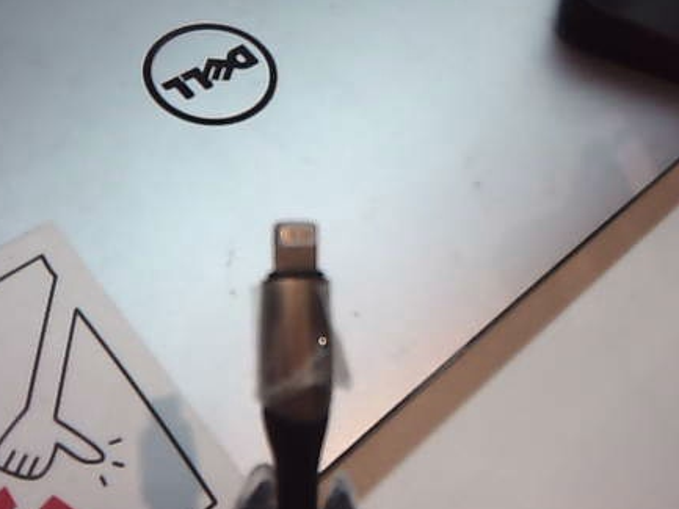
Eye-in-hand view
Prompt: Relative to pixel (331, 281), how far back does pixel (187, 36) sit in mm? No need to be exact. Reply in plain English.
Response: The distance from the camera to pixel (187, 36) minus the distance to pixel (331, 281) comes out to 32 mm.

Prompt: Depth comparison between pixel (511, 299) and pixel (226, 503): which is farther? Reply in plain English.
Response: Of pixel (511, 299) and pixel (226, 503), the more remote from the camera is pixel (511, 299).

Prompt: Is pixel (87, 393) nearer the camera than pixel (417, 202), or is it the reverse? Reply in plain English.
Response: When pixel (87, 393) and pixel (417, 202) are compared by distance to the camera, the closer is pixel (87, 393).

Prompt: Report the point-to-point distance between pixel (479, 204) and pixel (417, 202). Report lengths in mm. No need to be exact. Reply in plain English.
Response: Straight-line distance, pixel (479, 204) to pixel (417, 202): 19 mm.

